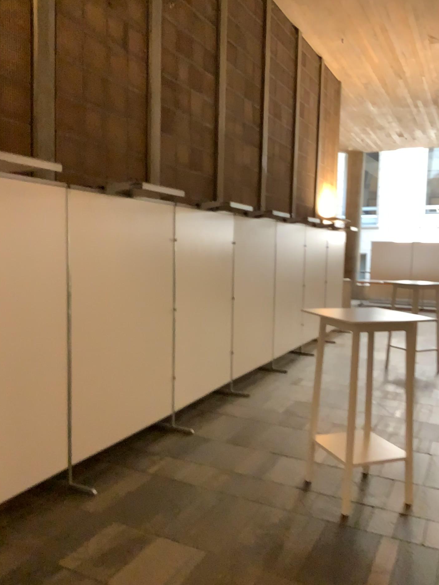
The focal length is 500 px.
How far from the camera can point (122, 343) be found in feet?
12.1

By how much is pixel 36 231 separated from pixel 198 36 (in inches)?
117

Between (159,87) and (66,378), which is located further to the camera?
(159,87)

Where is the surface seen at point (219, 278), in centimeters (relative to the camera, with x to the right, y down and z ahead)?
(0, -14, 492)

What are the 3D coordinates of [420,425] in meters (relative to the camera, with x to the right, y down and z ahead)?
(1.85, 1.22, 4.62)

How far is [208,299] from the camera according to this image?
478cm

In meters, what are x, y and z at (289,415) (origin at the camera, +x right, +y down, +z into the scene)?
(0.66, 1.15, 4.68)

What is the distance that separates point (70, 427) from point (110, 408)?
402 mm

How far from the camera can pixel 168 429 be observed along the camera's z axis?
4.31m

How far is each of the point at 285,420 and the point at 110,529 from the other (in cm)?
215

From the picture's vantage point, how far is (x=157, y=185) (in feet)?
14.2

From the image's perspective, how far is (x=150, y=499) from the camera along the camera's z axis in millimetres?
3123

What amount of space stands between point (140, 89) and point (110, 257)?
5.08 ft

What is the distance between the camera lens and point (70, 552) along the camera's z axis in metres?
2.58

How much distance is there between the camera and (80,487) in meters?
3.24

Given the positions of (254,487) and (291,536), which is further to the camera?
(254,487)

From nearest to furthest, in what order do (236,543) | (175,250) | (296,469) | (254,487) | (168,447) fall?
(236,543)
(254,487)
(296,469)
(168,447)
(175,250)

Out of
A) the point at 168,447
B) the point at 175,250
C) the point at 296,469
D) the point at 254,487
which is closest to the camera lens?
the point at 254,487

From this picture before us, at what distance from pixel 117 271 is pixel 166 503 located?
1.59 metres

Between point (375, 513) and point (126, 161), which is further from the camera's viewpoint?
point (126, 161)

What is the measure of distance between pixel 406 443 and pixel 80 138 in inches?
118

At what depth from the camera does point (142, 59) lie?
13.5ft

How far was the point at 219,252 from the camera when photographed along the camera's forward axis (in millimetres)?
4909
